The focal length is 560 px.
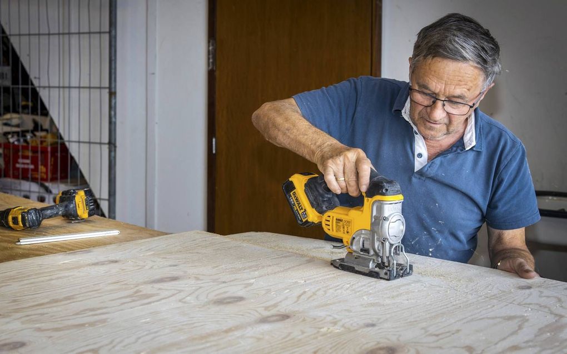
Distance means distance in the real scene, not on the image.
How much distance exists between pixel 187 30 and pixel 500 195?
9.62 ft

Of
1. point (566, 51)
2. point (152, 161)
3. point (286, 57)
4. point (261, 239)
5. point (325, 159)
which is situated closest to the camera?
point (325, 159)

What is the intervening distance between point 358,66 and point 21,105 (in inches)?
124

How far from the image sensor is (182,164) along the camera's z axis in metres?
4.36

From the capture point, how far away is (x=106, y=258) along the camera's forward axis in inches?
65.1

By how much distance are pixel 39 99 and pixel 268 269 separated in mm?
3935

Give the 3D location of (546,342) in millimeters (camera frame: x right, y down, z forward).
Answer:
(518, 326, 1094)

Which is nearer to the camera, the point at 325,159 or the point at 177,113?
the point at 325,159

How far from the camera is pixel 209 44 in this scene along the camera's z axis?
13.4 ft

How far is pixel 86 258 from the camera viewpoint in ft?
5.39

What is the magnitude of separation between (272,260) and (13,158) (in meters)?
3.82

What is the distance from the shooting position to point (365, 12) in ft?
10.9

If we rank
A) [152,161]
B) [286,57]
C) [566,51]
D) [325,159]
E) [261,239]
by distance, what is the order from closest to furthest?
[325,159] < [261,239] < [566,51] < [286,57] < [152,161]

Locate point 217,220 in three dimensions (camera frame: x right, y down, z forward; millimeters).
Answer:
(-505, 329, 4223)

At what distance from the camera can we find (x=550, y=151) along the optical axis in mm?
3039

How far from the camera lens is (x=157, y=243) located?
184 centimetres

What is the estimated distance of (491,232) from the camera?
6.89 feet

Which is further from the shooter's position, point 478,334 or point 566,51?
point 566,51

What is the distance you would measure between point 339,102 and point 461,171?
535mm

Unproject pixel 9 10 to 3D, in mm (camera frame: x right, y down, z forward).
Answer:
(-2325, -1416, 4719)

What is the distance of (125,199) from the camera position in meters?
4.60

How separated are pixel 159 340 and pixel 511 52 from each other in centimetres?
271

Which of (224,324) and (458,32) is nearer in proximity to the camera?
(224,324)
